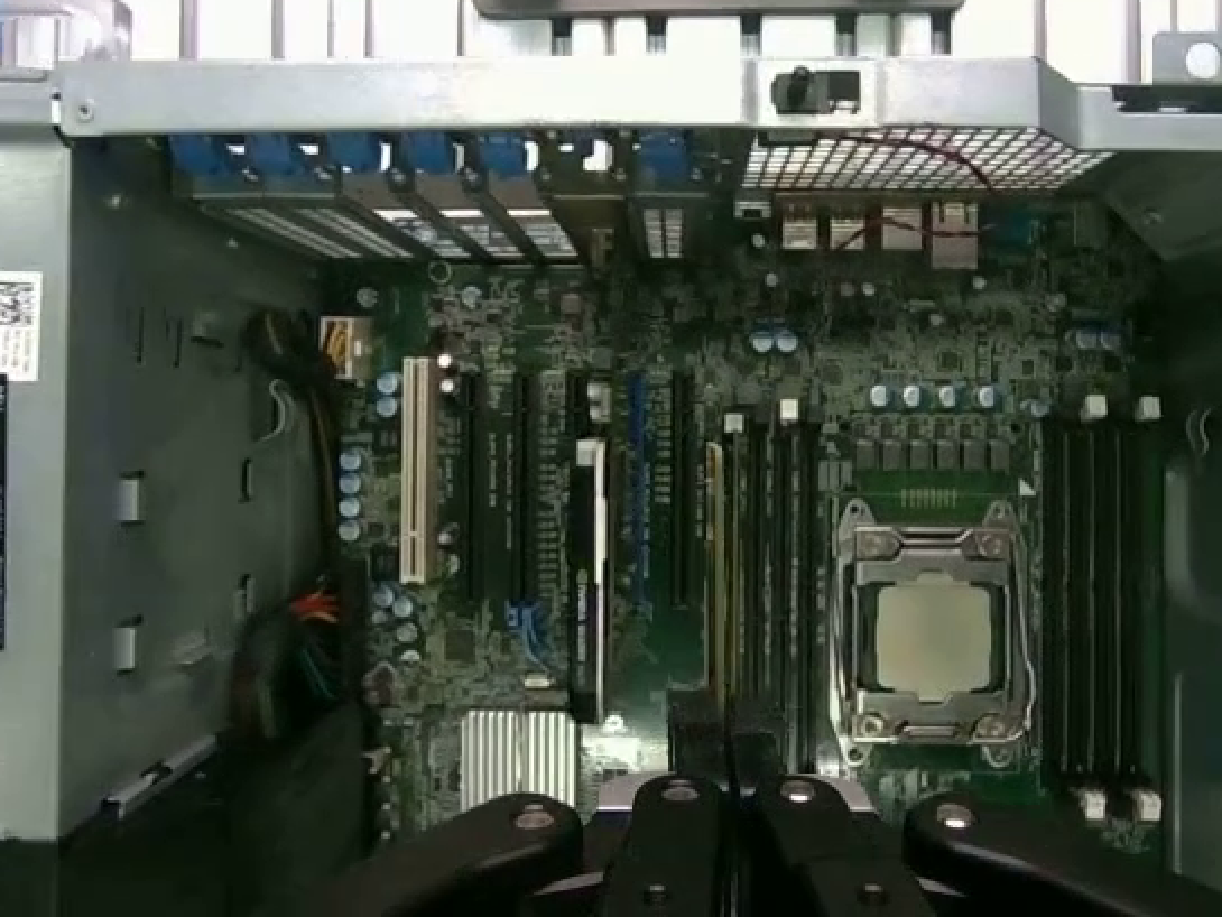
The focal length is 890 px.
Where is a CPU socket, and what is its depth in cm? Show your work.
Position in the image: (929, 631)
Endpoints: (931, 529), (934, 744)
Size in the image = √((934 - 931)² + (744 - 529)²) = 215 px
Real size ≈ 8.2 cm
Depth = focal length × real size / size in the image = 890 × 8.2 / 215 = 33.9 cm
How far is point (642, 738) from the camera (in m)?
0.344
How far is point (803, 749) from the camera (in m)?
0.341
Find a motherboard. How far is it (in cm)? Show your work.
Position in the image: (826, 480)
Endpoints: (345, 554), (1158, 524)
Size in the image = √((1158 - 345)² + (554 - 524)²) = 814 px
Real size ≈ 31.7 cm
Depth = focal length × real size / size in the image = 890 × 31.7 / 814 = 34.7 cm
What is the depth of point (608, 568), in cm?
27.7
